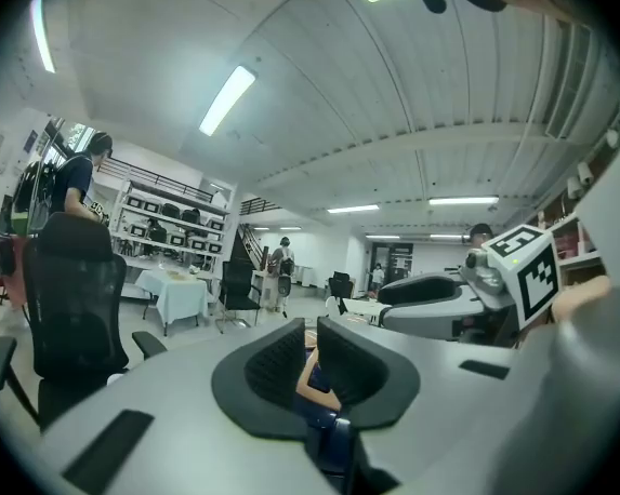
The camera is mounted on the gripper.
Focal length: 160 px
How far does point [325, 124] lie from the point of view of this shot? 68.3 inches
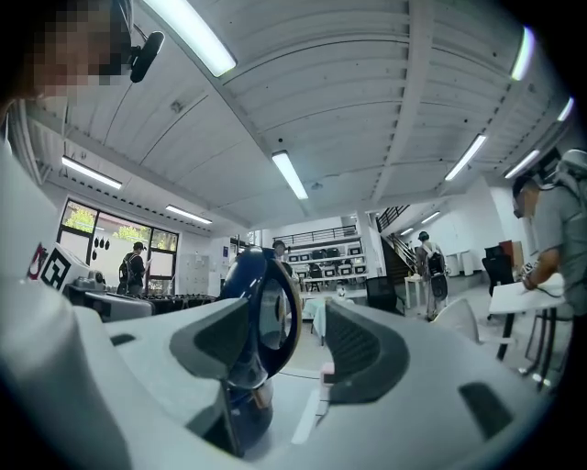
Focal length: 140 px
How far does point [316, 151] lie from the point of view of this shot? 71.9 inches
